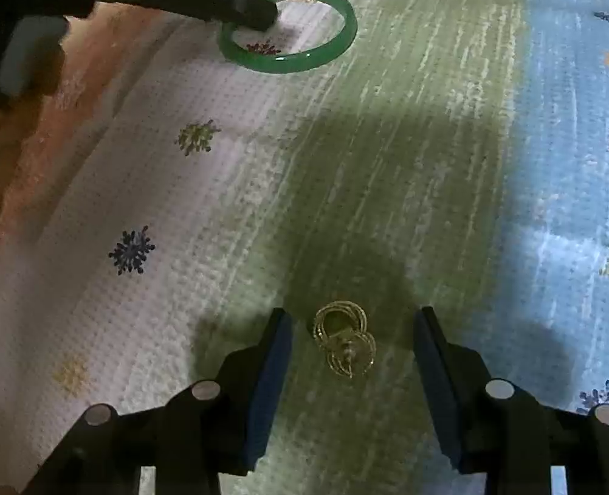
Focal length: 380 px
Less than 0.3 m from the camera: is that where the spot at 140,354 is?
Yep
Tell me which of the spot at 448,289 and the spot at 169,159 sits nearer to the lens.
The spot at 448,289
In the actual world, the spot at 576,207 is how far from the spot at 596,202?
Approximately 0.011 m
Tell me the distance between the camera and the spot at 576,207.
Approximately 0.118 m
